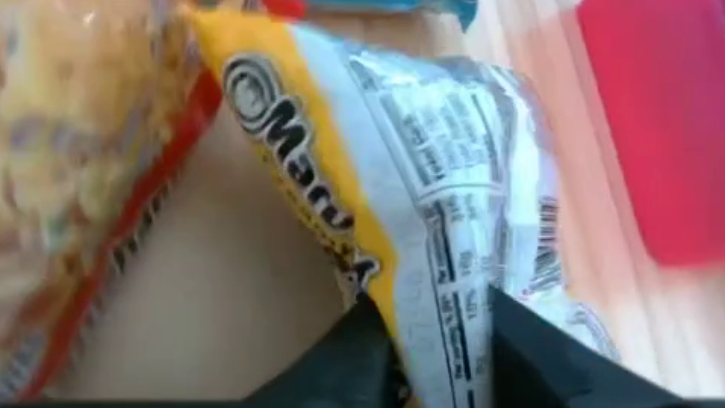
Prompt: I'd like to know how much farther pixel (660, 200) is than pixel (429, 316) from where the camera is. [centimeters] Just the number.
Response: 15

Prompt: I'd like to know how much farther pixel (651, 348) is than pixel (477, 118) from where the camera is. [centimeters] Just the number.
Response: 12

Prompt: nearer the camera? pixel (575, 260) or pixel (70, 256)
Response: pixel (70, 256)

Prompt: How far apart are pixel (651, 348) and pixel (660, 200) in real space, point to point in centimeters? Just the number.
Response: 7

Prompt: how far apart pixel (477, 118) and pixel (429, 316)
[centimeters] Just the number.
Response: 4

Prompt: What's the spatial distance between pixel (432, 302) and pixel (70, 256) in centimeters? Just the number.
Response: 6

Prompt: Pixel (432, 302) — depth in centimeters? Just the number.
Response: 8

